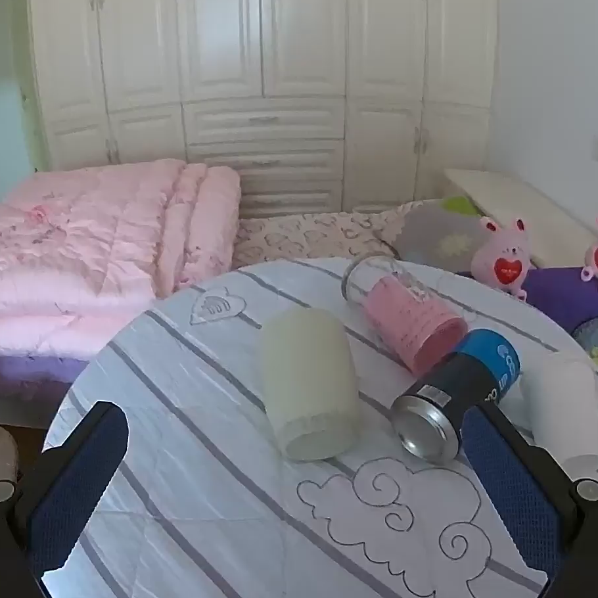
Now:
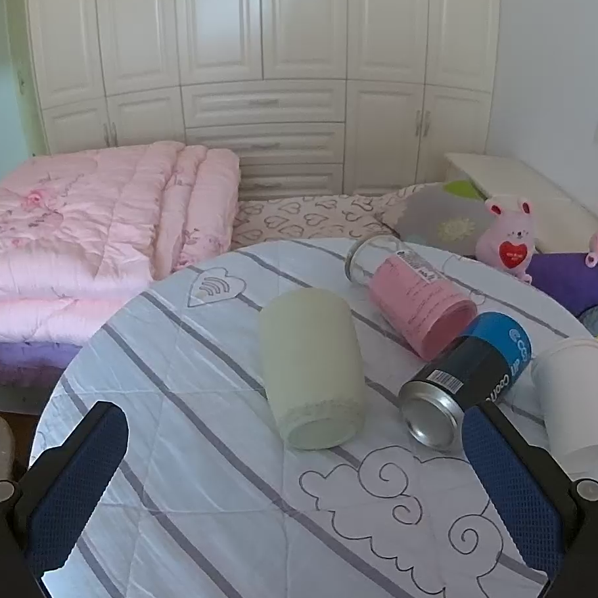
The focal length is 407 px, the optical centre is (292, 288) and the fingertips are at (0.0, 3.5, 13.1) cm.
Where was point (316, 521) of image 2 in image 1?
[312, 528]
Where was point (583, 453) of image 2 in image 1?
[571, 463]
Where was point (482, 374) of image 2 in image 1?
[471, 389]
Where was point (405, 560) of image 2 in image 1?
[397, 565]
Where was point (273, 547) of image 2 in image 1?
[272, 552]
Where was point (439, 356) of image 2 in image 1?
[429, 372]
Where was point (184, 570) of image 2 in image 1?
[189, 574]
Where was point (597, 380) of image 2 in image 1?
[585, 393]
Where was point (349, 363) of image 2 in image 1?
[344, 378]
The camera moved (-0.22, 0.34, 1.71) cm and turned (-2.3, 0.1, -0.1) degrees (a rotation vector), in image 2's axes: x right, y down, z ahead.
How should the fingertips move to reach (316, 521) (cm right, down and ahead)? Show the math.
In image 1: (312, 528)
Lens distortion: too large to triangulate
Depth by eye ≈ 22.8 cm
Right of the camera ≈ 1.5 cm
Down from the camera ≈ 14.9 cm
From the fingertips = (right, down, depth) - fingertips = (1.5, 14.9, 22.8) - (0.0, 3.5, 13.1) = (1.5, 11.4, 9.7) cm
If I closed now, would that point be between the fingertips? no
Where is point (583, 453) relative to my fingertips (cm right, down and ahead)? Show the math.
In image 1: (571, 463)
Lens distortion: too large to triangulate
Depth by eye ≈ 21.7 cm
Right of the camera ≈ 20.9 cm
Down from the camera ≈ 11.9 cm
From the fingertips = (right, down, depth) - fingertips = (20.9, 11.9, 21.7) - (0.0, 3.5, 13.1) = (20.9, 8.4, 8.6) cm
If I closed now, would that point be between the fingertips? no
